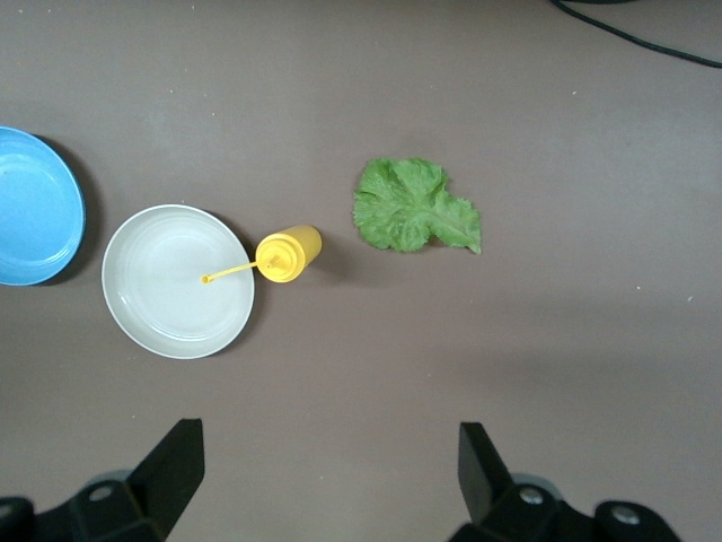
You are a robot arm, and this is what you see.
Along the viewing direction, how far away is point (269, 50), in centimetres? 51.7 cm
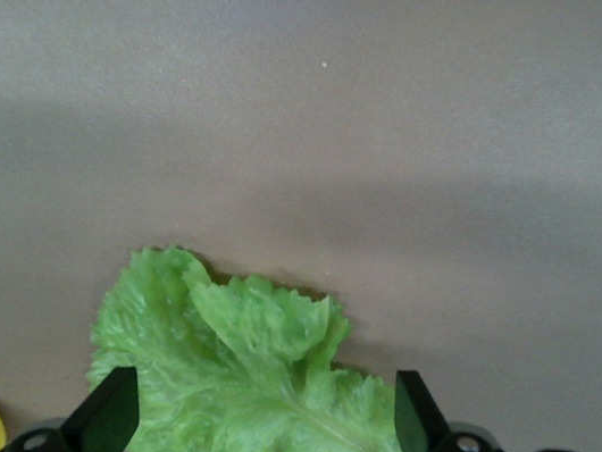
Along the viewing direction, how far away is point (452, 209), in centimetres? 19.1 cm
